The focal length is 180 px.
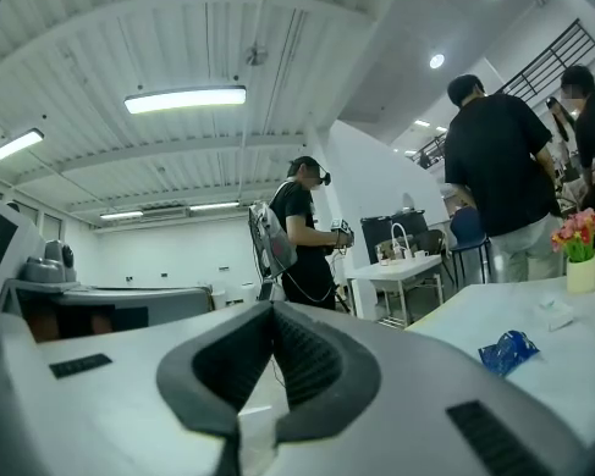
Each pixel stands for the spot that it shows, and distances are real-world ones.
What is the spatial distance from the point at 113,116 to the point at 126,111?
20.0 centimetres

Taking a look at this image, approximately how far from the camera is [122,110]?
1186mm

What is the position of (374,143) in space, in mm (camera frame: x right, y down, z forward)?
(1830, -2117, 3812)

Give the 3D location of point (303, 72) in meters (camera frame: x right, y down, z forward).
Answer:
(0.122, -1.756, 1.523)

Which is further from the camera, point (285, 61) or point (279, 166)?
point (279, 166)

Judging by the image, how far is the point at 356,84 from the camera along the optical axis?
157.2cm

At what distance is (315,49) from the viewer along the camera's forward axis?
4.136 feet

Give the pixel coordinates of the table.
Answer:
(567,386)

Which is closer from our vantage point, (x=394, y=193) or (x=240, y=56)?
(x=240, y=56)

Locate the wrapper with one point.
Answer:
(510,349)

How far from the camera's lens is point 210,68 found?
46.93 inches

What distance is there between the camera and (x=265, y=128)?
2.319 metres

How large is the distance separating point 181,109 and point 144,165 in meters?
1.453

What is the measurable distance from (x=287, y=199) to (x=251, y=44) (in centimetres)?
153.6

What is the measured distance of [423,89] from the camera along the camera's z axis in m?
4.638

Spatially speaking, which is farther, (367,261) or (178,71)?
(367,261)

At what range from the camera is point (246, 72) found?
1359 mm

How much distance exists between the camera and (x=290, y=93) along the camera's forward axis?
1.786 meters

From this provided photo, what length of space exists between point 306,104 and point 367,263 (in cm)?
211.2
